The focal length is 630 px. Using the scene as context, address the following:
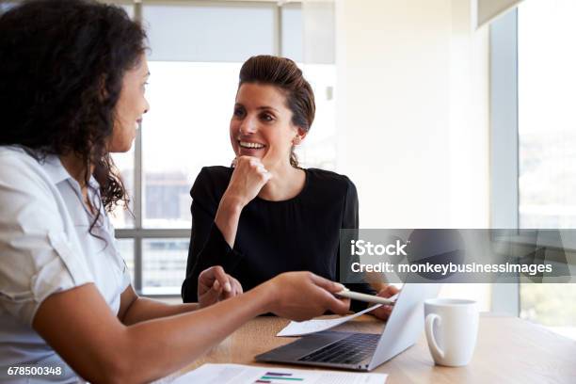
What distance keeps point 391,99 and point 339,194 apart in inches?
87.9

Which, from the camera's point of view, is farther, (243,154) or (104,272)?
(243,154)

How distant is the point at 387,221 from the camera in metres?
4.08

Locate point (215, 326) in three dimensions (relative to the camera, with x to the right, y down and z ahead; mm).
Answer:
(-105, 194, 908)

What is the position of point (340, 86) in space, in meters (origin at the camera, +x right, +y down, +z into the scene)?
(0.34, -0.69, 4.09)

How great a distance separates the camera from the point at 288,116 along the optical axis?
1.99 meters

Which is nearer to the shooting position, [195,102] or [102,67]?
[102,67]

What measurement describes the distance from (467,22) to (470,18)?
32 mm

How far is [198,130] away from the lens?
4.71 metres

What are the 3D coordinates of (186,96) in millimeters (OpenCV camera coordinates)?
(-757, -715, 4699)

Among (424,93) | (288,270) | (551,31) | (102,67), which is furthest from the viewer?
(424,93)

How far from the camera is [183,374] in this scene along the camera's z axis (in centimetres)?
100

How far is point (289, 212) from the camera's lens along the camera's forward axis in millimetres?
1905

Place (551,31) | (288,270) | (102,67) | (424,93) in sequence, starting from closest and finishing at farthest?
1. (102,67)
2. (288,270)
3. (551,31)
4. (424,93)

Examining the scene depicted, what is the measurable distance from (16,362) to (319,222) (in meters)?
1.13

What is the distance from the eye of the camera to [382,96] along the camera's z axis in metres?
4.08

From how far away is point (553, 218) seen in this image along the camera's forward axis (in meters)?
3.34

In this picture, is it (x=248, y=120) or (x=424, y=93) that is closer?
(x=248, y=120)

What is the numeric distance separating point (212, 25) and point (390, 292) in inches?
143

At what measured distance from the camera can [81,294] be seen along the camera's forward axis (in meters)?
0.83

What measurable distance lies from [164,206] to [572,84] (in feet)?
9.60

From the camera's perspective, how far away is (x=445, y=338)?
3.41 ft

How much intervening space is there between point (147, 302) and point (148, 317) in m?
0.05
